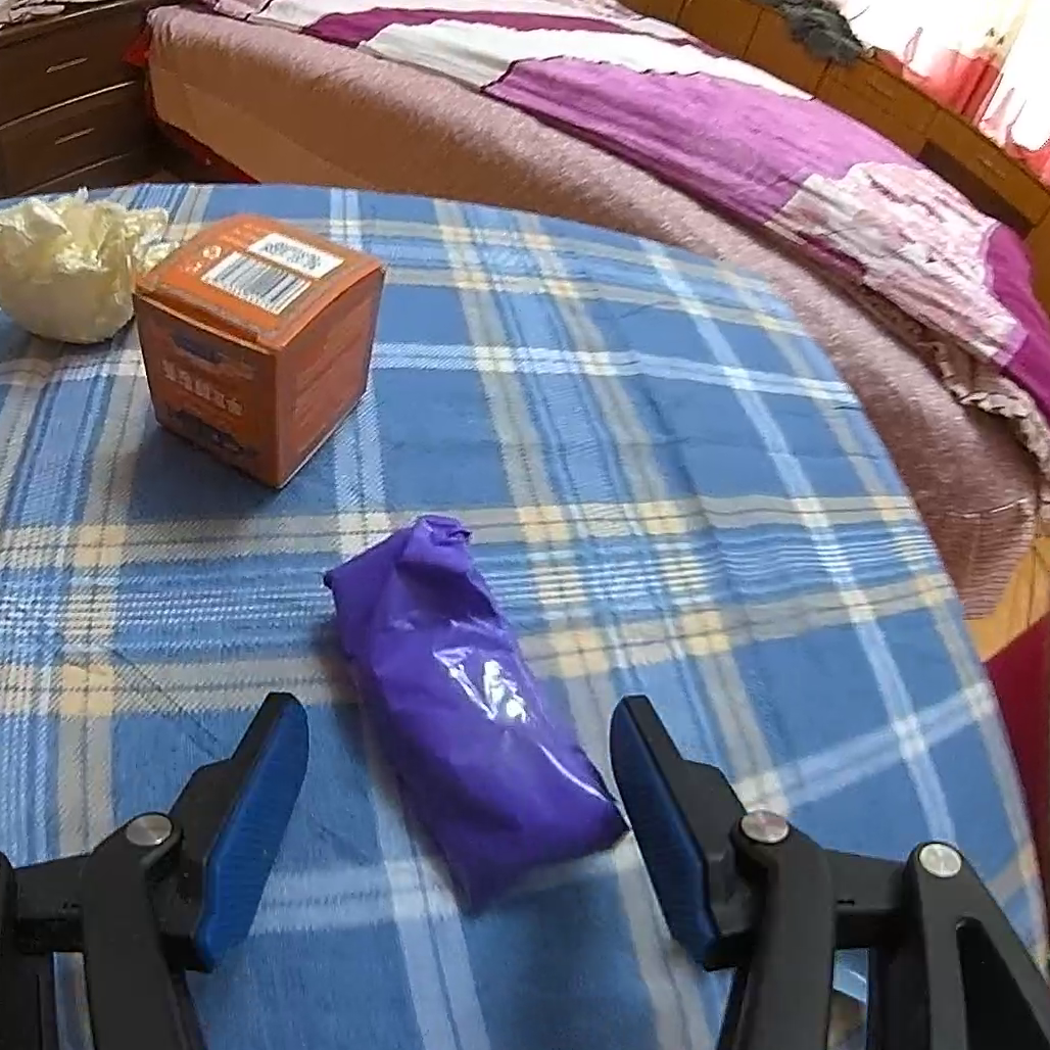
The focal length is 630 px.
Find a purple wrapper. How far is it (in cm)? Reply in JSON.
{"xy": [499, 779], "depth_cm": 10.6}
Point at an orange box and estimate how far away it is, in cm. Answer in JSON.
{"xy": [260, 314], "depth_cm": 12.0}
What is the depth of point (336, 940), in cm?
10.2
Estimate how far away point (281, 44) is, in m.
0.80
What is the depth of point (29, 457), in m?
0.14
